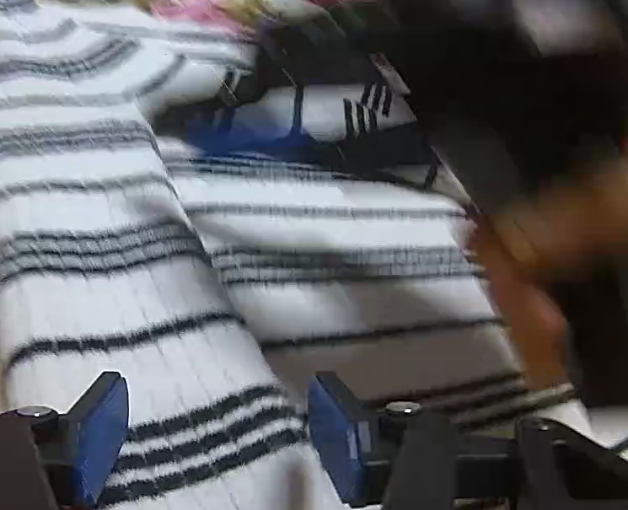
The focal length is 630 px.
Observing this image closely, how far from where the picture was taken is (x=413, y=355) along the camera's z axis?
0.269 m

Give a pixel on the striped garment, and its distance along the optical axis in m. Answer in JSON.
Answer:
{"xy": [94, 201], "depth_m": 0.258}

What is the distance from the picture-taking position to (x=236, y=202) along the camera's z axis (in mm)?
320

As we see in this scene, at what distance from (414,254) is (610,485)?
25.5 centimetres

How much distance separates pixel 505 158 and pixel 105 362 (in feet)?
0.477

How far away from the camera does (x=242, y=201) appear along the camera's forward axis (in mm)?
322

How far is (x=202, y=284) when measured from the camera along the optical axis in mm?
241

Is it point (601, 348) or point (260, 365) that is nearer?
point (601, 348)

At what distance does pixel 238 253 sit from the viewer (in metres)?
0.284

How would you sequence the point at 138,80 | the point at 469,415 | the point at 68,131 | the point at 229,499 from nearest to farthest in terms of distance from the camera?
the point at 229,499, the point at 469,415, the point at 68,131, the point at 138,80

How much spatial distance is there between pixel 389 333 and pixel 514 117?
4.68 inches

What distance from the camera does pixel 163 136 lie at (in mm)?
353

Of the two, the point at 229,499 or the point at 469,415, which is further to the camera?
the point at 469,415

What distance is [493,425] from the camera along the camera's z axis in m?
0.249

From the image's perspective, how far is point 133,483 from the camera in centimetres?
16.2

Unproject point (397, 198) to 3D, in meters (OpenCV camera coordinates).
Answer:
(0.052, -0.035, 0.387)

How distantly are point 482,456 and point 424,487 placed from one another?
18 millimetres

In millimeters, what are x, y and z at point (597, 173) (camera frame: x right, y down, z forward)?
(91, -25, 184)
